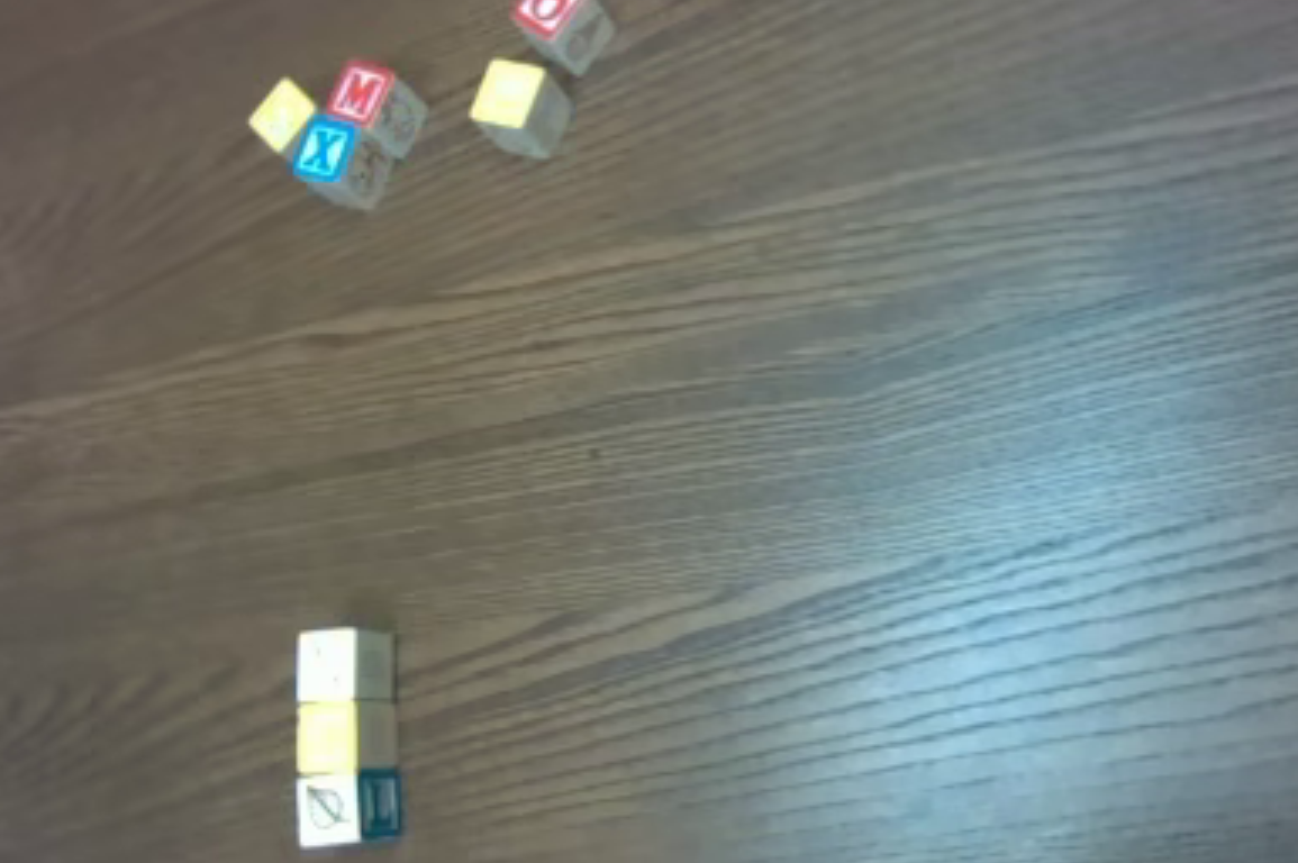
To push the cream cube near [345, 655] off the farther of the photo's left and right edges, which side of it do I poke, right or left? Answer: Left.
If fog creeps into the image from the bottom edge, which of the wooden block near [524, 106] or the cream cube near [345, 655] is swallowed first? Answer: The cream cube.
